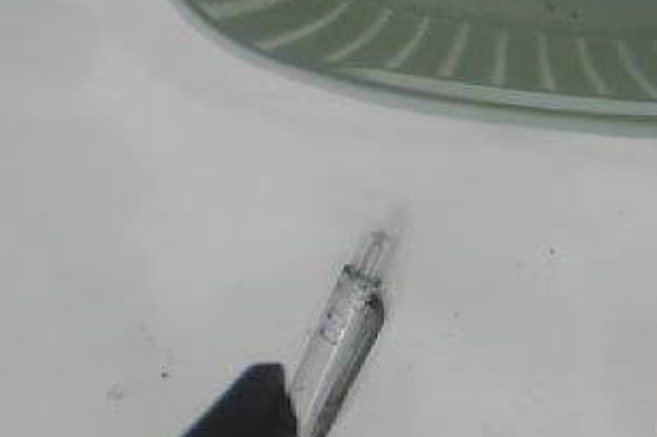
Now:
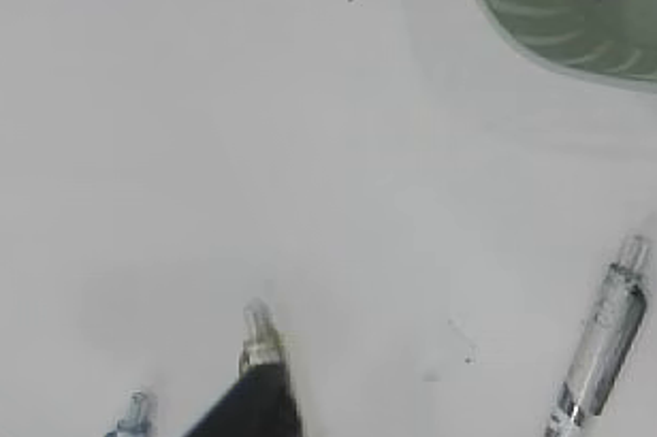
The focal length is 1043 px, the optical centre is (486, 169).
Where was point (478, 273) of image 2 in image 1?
[181, 271]
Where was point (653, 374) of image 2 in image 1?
[386, 395]
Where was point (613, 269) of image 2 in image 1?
[346, 274]
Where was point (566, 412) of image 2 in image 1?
out of view
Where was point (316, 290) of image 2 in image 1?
out of view
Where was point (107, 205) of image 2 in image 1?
out of view
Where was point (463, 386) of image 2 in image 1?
[158, 407]
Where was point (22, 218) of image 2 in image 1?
out of view
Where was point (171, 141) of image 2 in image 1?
out of view
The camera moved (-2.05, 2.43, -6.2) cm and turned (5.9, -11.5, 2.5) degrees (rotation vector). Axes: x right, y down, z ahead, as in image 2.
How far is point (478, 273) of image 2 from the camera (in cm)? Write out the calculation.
Same point in image 1: (181, 271)
Lens distortion: small
With the camera's turn undone = (181, 271) rotated by (-5.9, 11.5, -2.5) degrees = (402, 384)
Shift in y = 384 - 273 = 111 px
Pixels from centre = 384 - 169 = 215 px
Depth = (focal length · move down - pixels from centre · move ahead) / shift = (1043 · 2.43 - 215 · (-6.2)) / 111 = (2534.49 - (-1333)) / 111 = 3867.49 / 111 = 34.8 cm
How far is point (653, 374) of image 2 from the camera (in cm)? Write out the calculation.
Same point in image 1: (386, 395)
Lens distortion: small
With the camera's turn undone = (386, 395) rotated by (-5.9, 11.5, -2.5) degrees = (609, 511)
Shift in y = 511 - 374 = 137 px
Pixels from centre = 511 - 169 = 342 px
Depth = (focal length · move down - pixels from centre · move ahead) / shift = (1043 · 2.43 - 342 · (-6.2)) / 137 = (2534.49 - (-2120.4)) / 137 = 4654.89 / 137 = 34.0 cm
